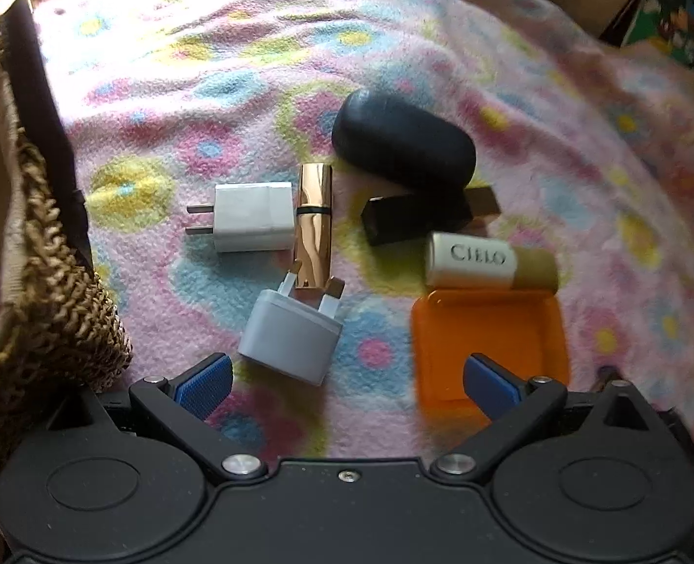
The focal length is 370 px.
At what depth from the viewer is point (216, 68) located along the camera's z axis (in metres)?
0.229

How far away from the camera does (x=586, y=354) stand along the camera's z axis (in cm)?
19.7

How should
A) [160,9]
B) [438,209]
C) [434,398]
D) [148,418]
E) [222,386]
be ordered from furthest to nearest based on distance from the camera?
1. [160,9]
2. [438,209]
3. [434,398]
4. [222,386]
5. [148,418]

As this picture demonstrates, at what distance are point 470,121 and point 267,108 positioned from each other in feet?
0.476

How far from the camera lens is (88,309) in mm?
89

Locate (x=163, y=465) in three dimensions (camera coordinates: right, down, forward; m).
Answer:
(-0.033, 0.033, 0.054)

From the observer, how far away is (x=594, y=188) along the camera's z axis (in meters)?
0.251

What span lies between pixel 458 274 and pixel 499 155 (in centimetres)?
11.6

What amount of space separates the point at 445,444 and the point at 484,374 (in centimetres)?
6.8

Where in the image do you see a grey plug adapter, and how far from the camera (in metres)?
(291, 337), 0.140 metres

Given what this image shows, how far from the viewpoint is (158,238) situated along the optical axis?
0.173m

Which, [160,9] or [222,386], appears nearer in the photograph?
[222,386]

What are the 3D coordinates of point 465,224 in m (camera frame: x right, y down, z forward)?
(0.069, -0.033, 0.203)

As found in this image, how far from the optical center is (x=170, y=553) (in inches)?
1.41

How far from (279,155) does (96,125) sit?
0.424 ft

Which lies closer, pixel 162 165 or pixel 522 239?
pixel 162 165

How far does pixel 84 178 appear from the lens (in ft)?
0.573

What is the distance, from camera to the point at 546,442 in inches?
2.33
